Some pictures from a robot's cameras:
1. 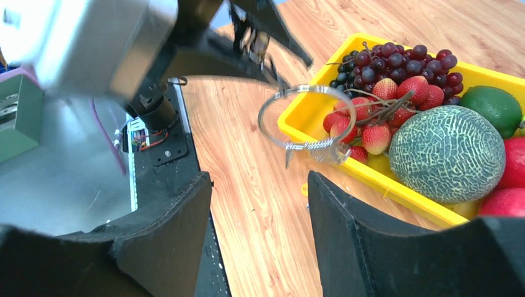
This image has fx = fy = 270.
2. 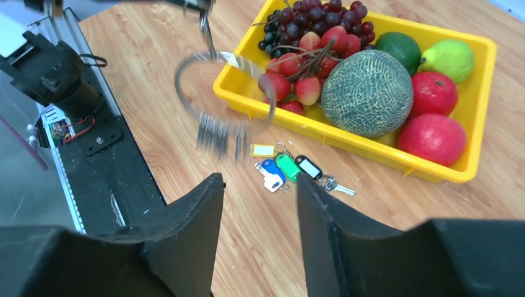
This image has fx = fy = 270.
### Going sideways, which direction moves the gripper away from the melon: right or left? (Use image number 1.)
left

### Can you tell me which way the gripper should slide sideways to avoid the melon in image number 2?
left

